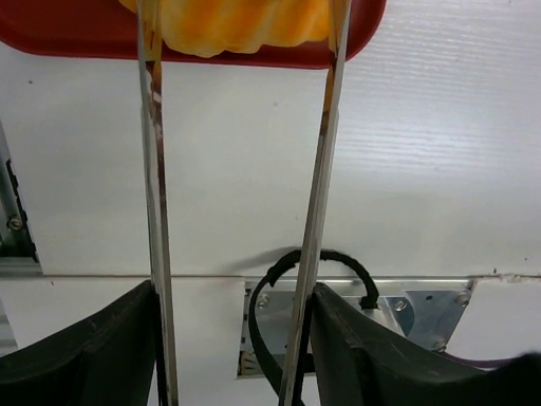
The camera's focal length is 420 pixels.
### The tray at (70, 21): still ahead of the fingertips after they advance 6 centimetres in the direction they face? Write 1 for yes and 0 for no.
1

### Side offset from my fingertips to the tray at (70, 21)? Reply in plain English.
Something like 9 centimetres left.

